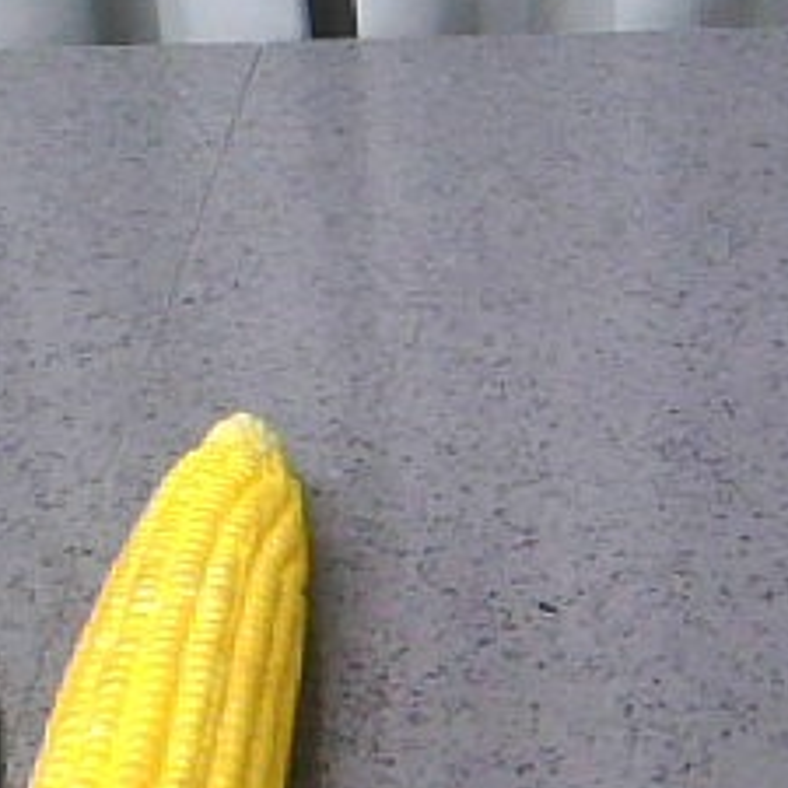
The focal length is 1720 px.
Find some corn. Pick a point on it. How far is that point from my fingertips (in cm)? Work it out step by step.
Where the fingertips would meet: pixel (516, 748), depth ~ 11.7 cm
Corn: pixel (169, 744), depth ~ 33.6 cm
Ahead = object depth - fingertip depth = 33.6 - 11.7 = 21.9 cm
Right of the fingertips ~ -6.2 cm
Down from the fingertips ~ 5.9 cm
Distance = sqrt(ahead**2 + right**2 + down**2) = sqrt(21.9**2 + (-6.2)**2 + 5.9**2) = 23.5 cm
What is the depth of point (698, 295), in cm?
55.3
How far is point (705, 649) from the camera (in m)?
0.417
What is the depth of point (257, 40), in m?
0.752
